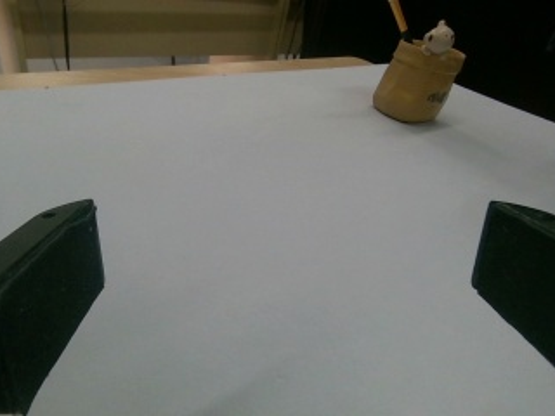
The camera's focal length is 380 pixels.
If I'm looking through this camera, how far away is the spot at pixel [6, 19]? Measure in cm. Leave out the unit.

123.7

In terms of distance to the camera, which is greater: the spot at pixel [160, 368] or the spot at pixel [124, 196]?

spot at pixel [124, 196]

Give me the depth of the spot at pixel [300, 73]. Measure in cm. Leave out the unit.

51.3

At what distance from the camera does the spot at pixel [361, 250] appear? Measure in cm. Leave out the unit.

23.7

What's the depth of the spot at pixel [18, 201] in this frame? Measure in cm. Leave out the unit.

20.1

